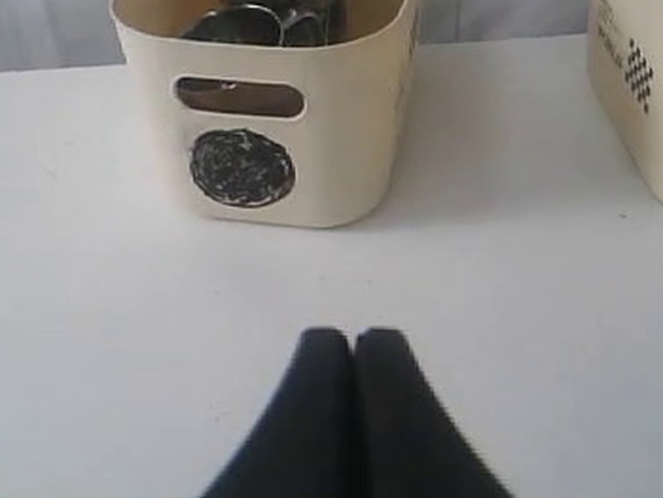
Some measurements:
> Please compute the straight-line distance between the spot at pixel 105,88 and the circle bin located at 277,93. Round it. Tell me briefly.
~0.27 m
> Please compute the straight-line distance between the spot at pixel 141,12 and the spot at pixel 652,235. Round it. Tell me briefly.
~0.35 m
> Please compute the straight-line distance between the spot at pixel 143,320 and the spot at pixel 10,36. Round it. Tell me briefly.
~0.40 m
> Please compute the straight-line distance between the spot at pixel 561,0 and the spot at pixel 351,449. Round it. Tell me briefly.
~0.80 m
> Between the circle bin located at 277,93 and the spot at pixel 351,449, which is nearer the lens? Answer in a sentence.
Pretty sure it's the spot at pixel 351,449.
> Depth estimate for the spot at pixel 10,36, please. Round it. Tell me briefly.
Estimated at 0.82 m.
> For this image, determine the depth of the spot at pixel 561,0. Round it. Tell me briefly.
Looks like 0.82 m.
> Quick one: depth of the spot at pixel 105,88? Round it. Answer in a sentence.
It's 0.75 m away.
